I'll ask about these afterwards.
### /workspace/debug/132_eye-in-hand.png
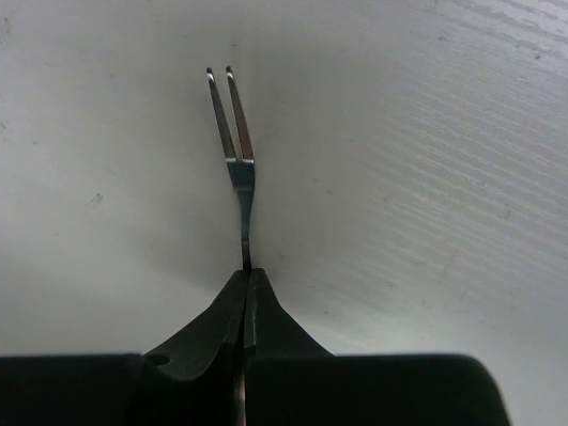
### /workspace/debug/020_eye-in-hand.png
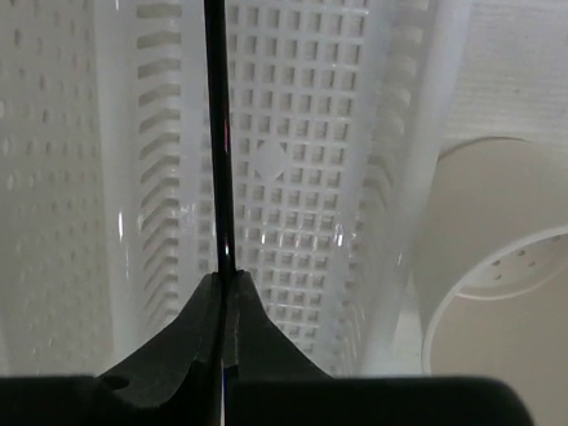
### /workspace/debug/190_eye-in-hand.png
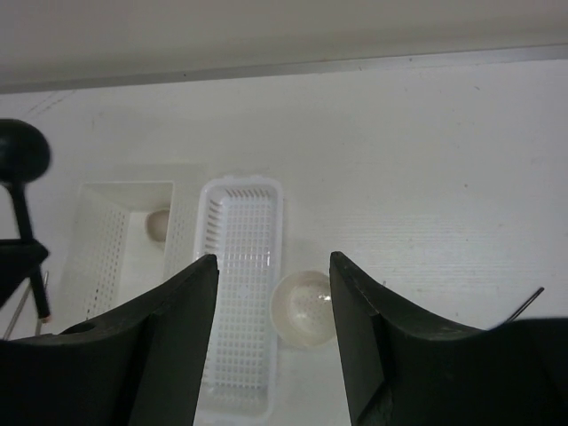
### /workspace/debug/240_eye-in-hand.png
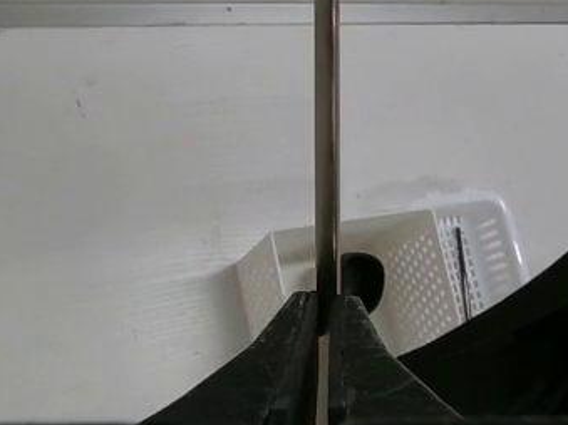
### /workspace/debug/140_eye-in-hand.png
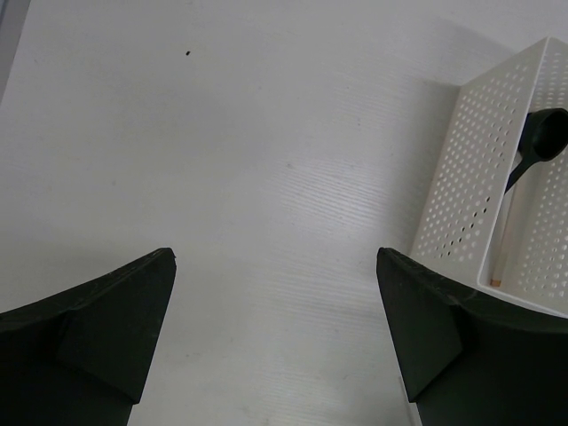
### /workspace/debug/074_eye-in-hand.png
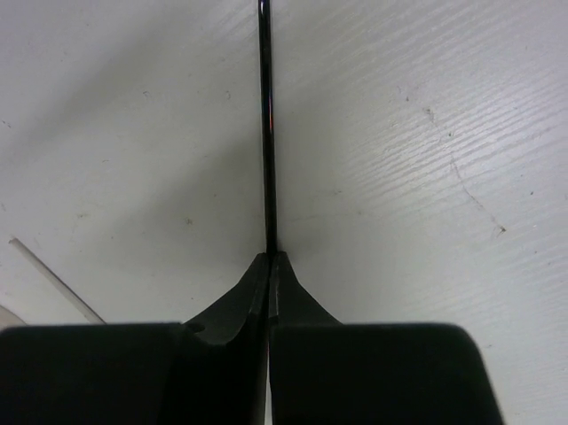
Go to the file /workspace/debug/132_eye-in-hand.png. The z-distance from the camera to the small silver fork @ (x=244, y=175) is fourteen centimetres.
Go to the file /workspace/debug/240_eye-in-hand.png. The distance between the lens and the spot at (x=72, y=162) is forty-nine centimetres.
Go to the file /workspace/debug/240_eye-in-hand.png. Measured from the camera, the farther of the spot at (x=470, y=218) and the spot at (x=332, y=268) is the spot at (x=470, y=218).
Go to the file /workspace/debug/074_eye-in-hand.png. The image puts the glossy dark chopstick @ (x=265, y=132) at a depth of twelve centimetres.
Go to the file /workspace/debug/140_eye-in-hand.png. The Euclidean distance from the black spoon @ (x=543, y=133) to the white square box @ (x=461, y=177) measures ten centimetres.
